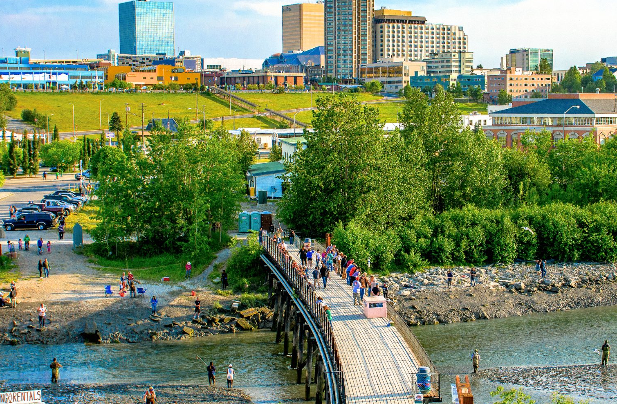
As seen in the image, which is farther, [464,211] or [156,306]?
[464,211]

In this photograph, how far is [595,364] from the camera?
108 ft

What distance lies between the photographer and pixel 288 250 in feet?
143

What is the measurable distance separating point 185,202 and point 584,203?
28.2 metres

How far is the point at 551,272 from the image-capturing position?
48.6m

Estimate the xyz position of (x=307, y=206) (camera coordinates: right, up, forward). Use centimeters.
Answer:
(-5, -29, 4984)

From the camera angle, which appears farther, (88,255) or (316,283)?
(88,255)

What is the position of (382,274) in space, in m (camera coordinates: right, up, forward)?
(4.27, -4.18, 46.56)

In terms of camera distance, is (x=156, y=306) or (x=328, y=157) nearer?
(x=156, y=306)

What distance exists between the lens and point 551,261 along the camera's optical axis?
50760 mm

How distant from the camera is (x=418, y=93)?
62.1 meters

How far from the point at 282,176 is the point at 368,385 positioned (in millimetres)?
43068

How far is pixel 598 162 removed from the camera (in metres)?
58.2

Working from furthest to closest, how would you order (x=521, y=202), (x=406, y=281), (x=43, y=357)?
1. (x=521, y=202)
2. (x=406, y=281)
3. (x=43, y=357)

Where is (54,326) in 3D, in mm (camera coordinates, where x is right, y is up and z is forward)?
(-11793, -5833, 39085)

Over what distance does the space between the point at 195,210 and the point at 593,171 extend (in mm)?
28363

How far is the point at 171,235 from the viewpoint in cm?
5107

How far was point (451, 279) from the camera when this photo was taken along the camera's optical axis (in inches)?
1784

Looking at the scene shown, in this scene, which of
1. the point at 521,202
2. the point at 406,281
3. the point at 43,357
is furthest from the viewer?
the point at 521,202

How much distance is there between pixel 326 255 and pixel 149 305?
9.26 meters

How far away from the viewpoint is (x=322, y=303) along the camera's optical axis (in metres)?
31.3

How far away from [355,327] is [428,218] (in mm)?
22146

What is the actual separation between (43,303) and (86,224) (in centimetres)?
1692
